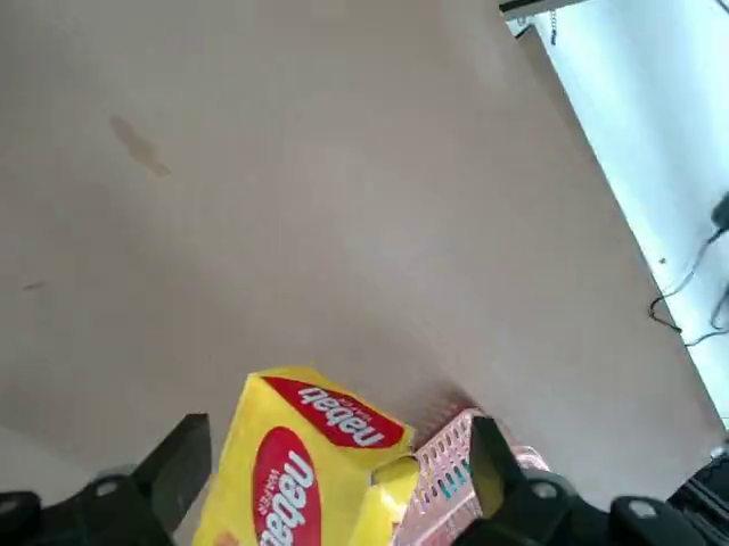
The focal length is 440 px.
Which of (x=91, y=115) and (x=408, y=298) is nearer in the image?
(x=91, y=115)

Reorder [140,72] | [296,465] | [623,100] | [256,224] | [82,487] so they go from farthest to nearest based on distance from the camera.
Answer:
1. [623,100]
2. [82,487]
3. [256,224]
4. [140,72]
5. [296,465]

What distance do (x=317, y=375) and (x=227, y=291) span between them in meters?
0.399

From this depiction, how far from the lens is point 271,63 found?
1.641ft

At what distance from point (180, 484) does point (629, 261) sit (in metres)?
0.846

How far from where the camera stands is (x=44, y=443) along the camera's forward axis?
57.9cm

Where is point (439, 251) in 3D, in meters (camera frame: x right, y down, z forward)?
(0.108, -0.041, 0.656)

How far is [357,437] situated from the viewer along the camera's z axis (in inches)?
6.97

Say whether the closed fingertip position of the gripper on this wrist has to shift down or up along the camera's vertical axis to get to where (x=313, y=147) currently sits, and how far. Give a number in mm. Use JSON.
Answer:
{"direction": "up", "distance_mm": 215}

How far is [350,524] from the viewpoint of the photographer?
0.160 metres

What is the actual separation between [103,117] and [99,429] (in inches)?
15.98

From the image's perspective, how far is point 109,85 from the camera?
1.519ft

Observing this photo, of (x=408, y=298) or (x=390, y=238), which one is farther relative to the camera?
(x=408, y=298)

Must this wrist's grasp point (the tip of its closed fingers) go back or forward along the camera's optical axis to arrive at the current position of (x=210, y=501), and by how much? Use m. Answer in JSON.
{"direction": "forward", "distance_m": 0.055}

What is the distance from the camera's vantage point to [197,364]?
60.4 centimetres

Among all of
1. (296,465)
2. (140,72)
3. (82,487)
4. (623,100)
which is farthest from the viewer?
(623,100)

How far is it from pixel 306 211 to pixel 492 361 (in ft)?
1.382

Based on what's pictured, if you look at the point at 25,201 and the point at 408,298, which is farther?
the point at 408,298

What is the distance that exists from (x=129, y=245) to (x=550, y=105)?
592 millimetres

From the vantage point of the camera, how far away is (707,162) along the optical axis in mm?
755

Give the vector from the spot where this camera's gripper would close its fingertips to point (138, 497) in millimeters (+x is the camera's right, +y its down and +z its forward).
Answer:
(-40, -4, -63)

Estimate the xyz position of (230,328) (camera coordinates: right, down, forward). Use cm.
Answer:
(-18.4, 6.7, 60.0)

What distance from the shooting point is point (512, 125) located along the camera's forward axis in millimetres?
618

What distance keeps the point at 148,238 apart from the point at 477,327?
1.657 feet

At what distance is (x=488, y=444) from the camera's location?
0.119 metres

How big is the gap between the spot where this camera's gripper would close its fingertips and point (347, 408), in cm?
3.9

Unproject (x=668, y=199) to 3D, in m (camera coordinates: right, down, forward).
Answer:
(0.521, -0.138, 0.757)
